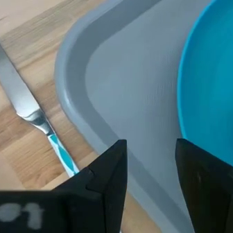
- the teal-handled knife seen at (22,101) separation from fingertips (cm): 14
